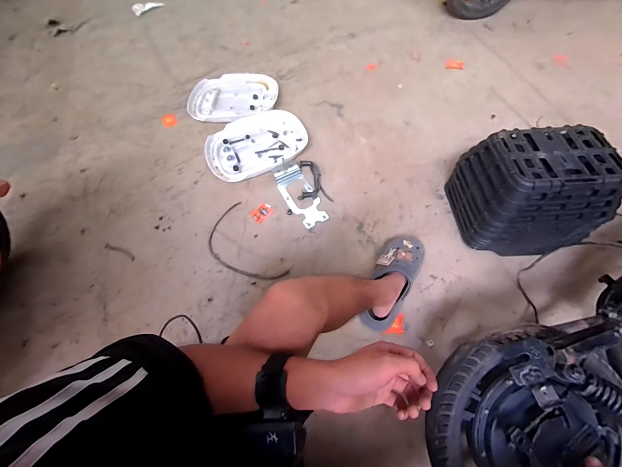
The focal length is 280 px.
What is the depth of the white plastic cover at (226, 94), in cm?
114.4
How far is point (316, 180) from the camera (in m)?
0.920
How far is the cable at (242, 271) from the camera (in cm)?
84.7
